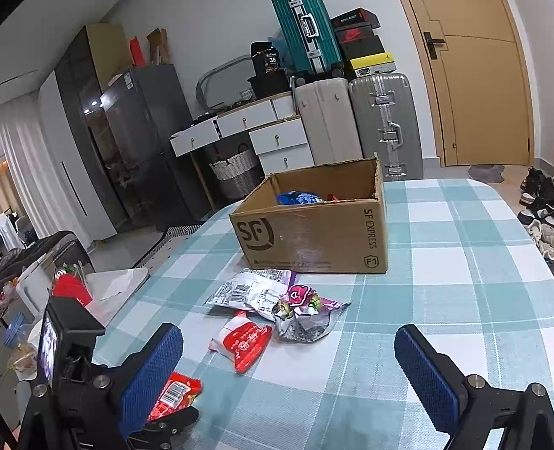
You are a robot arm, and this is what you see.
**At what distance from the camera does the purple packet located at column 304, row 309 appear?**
approx. 0.23 metres

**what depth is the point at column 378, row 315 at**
approx. 0.25 metres

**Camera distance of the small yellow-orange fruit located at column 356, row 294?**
no small yellow-orange fruit in this image

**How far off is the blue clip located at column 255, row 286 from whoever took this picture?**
not in frame

